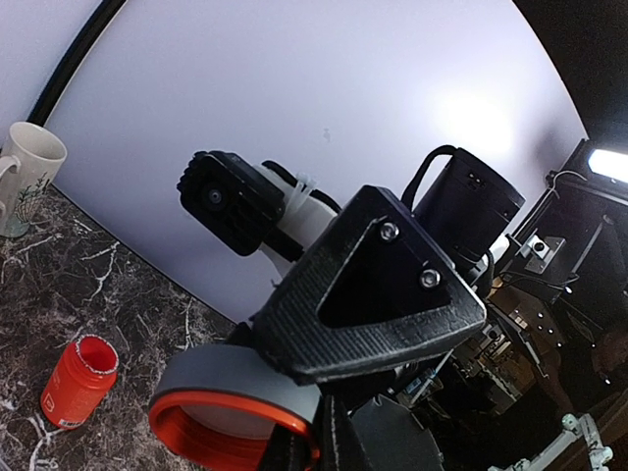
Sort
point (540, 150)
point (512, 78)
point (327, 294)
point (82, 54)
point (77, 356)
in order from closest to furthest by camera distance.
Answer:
1. point (327, 294)
2. point (77, 356)
3. point (82, 54)
4. point (512, 78)
5. point (540, 150)

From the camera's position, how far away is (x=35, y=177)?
0.319m

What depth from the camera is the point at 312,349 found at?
6.7cm

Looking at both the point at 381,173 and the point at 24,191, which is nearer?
the point at 24,191

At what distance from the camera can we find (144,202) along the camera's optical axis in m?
0.611

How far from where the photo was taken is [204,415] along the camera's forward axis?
9.9 cm

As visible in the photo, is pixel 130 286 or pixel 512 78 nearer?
pixel 130 286

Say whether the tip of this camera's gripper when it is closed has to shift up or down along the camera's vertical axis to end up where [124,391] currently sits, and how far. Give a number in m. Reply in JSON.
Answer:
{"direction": "down", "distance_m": 0.128}

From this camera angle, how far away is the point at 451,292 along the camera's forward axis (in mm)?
99

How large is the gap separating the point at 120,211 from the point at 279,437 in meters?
0.658

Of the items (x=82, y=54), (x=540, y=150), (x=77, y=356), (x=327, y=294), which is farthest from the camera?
(x=540, y=150)

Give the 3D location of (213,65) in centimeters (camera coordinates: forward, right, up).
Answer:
(54.9, -16.9, 31.4)

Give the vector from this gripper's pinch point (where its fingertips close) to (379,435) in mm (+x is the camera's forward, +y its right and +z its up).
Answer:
(550, 160, -382)

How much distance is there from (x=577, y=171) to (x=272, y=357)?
2.837 feet

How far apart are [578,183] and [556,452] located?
2.518ft

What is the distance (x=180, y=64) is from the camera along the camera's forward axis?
540 mm

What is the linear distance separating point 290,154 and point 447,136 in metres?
0.329

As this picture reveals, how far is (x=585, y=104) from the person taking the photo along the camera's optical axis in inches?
24.49

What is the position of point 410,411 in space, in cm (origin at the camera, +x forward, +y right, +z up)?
(85.0, 30.3, -50.3)

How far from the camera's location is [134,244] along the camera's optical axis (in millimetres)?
632

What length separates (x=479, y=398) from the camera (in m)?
3.007

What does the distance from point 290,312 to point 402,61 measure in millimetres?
649

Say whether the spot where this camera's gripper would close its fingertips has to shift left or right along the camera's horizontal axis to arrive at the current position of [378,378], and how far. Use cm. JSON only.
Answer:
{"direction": "right", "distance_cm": 2.9}

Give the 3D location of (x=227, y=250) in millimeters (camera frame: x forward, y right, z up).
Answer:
(666, -158, -28)

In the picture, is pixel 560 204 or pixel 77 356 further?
pixel 560 204

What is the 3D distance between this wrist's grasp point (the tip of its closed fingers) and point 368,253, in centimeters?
5.6

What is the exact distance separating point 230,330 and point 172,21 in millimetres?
602
